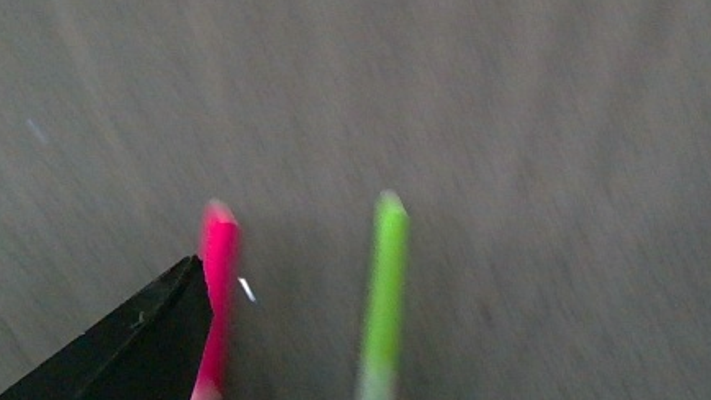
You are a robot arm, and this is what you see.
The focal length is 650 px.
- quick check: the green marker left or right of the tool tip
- Left.
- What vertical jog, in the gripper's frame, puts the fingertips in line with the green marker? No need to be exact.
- Down: 0.18 m.
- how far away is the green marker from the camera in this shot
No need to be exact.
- ~0.34 m.
